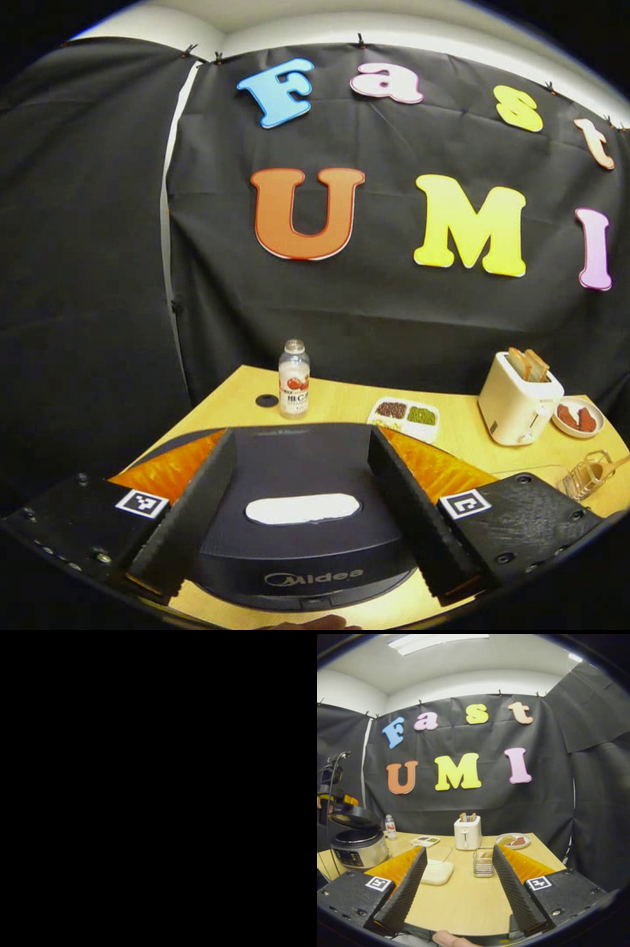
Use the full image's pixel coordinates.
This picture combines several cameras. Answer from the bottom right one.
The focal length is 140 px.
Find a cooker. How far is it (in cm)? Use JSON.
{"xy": [358, 849], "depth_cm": 37.7}
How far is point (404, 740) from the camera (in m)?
1.15
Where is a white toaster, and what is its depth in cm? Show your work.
Position in the image: (468, 832)
Edges: (454, 831), (481, 831)
Span in pixels = 481 − 454 = 27 px
Actual span ≈ 13.8 cm
Distance from the camera = focal length × actual span ÷ span in pixels = 140 × 13.8 ÷ 27 = 71.6 cm
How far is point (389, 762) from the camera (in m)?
1.16
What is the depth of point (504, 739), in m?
0.99
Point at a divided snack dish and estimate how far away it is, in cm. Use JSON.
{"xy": [424, 840], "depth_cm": 82.2}
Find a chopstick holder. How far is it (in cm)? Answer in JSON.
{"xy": [484, 862], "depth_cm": 42.2}
